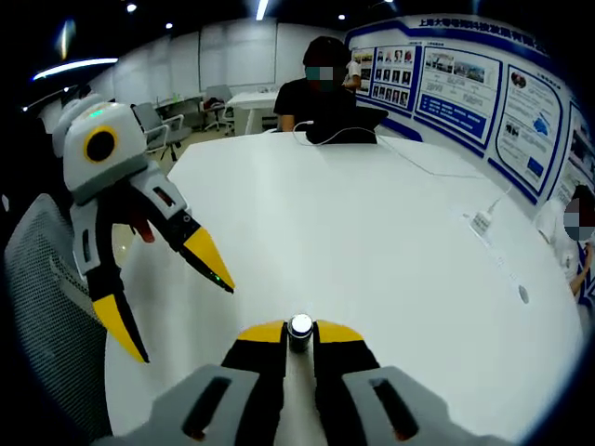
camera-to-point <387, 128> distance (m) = 2.7
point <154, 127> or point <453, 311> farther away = point <154, 127>
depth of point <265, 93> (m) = 2.3
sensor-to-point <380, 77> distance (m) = 2.3
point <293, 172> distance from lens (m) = 0.4
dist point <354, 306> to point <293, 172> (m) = 0.3
